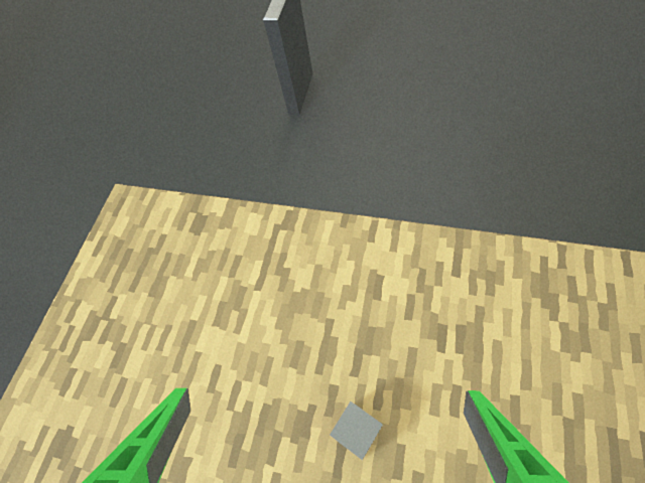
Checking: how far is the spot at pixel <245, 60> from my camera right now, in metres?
It's roughly 1.678m from the lens.

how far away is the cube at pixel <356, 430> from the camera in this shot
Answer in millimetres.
Around 315mm.

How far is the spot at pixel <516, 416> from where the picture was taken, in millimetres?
I'd estimate 333mm.

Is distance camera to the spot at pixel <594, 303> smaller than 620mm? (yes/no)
yes

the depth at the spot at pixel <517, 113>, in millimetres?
1380mm or so.

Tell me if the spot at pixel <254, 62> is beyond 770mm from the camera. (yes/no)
yes

